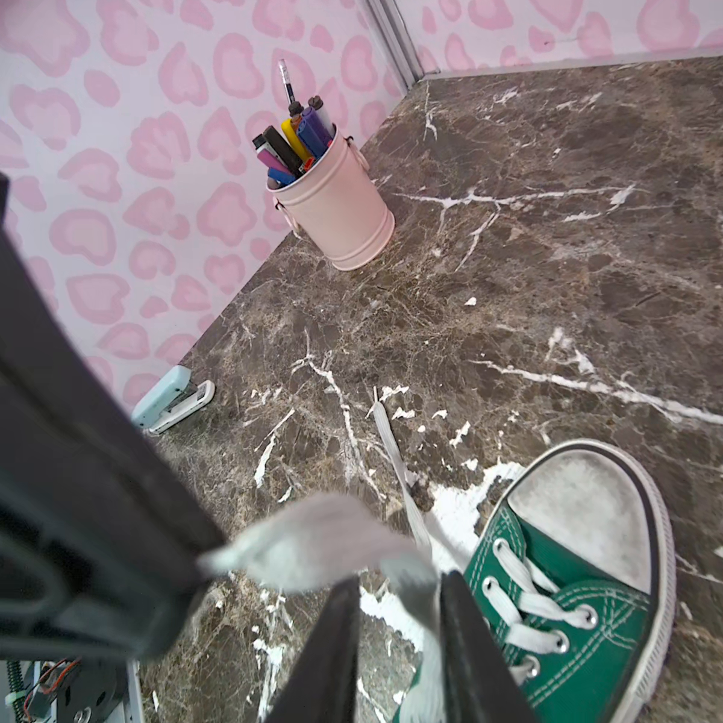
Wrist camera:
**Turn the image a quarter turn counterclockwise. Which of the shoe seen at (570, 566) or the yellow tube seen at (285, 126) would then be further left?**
the yellow tube

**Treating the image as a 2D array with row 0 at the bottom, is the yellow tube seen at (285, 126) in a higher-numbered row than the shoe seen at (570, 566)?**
yes

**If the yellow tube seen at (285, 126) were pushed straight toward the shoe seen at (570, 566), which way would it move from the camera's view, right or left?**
right

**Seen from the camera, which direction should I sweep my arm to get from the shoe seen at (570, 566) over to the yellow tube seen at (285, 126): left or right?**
left

